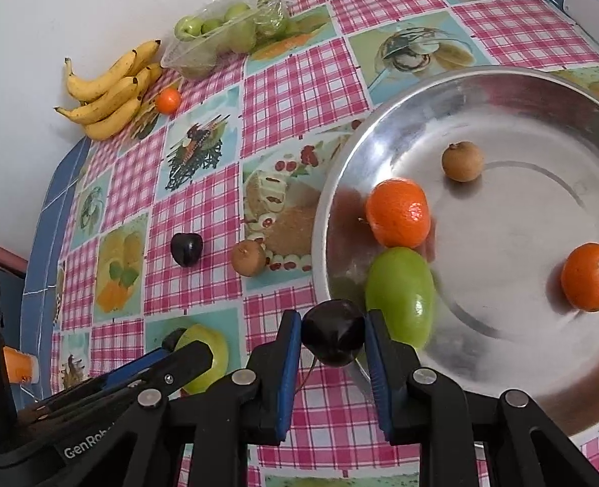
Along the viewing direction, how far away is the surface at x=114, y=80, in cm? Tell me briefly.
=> Measured from the camera, the surface at x=114, y=80 is 40.2 cm away.
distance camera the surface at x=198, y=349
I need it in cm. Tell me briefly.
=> In camera coordinates, the surface at x=198, y=349 has a depth of 16.8 cm.
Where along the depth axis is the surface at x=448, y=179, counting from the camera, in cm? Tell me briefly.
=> From where the picture was taken, the surface at x=448, y=179 is about 18.0 cm away.
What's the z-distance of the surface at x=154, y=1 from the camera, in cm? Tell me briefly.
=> In camera coordinates, the surface at x=154, y=1 has a depth of 35.0 cm.
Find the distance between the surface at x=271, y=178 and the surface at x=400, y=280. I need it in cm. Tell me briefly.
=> The 3D distance between the surface at x=271, y=178 and the surface at x=400, y=280 comes to 14.4 cm.
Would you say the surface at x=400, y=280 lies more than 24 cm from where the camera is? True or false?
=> false
